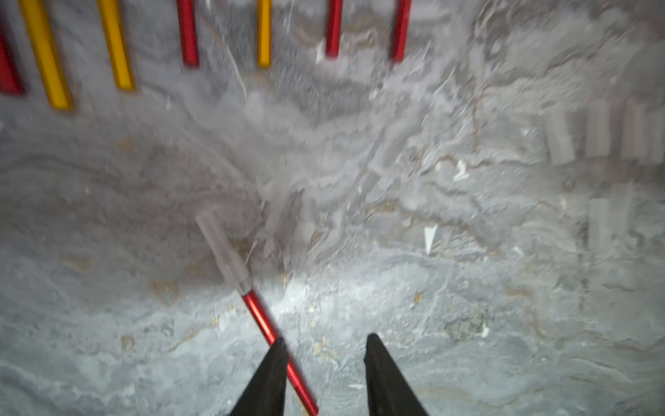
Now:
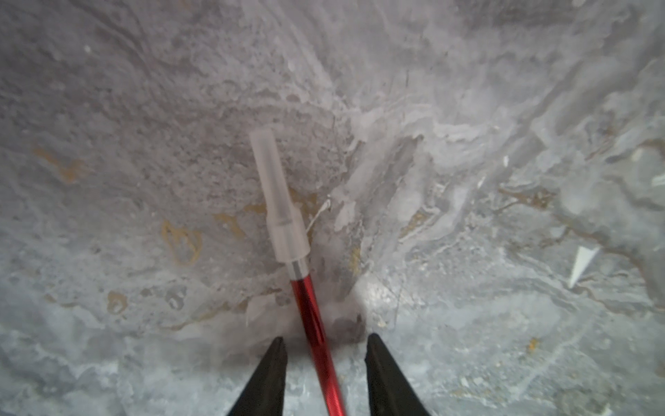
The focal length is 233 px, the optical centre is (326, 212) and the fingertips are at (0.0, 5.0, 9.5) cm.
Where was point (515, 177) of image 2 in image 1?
[368, 197]
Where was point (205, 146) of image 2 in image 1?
[170, 228]
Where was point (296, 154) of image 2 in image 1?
[229, 218]
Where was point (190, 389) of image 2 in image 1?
[189, 391]
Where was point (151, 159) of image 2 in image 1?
[137, 244]
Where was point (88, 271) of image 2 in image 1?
[104, 326]
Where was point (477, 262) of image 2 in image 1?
[362, 254]
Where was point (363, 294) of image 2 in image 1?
[293, 293]
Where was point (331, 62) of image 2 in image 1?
[237, 162]
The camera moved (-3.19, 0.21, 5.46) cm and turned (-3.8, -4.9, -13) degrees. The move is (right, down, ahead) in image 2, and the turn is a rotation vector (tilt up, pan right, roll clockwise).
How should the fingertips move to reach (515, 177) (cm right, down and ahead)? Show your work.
Same point in image 1: (368, 197)
Lens distortion: small
Without the rotation = (368, 197) rotated by (3.8, 4.9, 13) degrees = (393, 193)
Shift in x = 393 − 515 = -122 px
Pixels from centre = 393 − 326 = 67 px
Depth = (focal length × move right − pixels from centre × move ahead) ÷ shift = (233 × (-3.19) − 67 × 5.46) ÷ (-122) = (-743.27 − 365.82) ÷ (-122) = -1109.09 ÷ (-122) = 9.1 cm
Right of the camera = (x − centre x) × depth ÷ focal length = (515 − 326) × 9.1 ÷ 233 = 7.4 cm
Down from the camera = (y − centre y) × depth ÷ focal length = (177 − 212) × 9.1 ÷ 233 = -1.4 cm
Offset = (right, down, depth) − fingertips = (7.4, -1.4, 9.1) − (0.0, 5.0, 9.5) = (7.4, -6.4, -0.4) cm
Between the fingers? no
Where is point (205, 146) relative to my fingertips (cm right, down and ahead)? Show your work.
Same point in image 1: (170, 228)
Lens distortion: small, but non-square pixels can throw off triangulation
Estimated depth ≈ 7.8 cm
Right of the camera = (x − centre x) × depth ÷ focal length = (205 − 326) × 7.8 ÷ 233 = -4.1 cm
Down from the camera = (y − centre y) × depth ÷ focal length = (146 − 212) × 7.8 ÷ 233 = -2.2 cm
Offset = (right, down, depth) − fingertips = (-4.1, -2.2, 7.8) − (0.0, 5.0, 9.5) = (-4.1, -7.2, -1.7) cm
Between the fingers? no
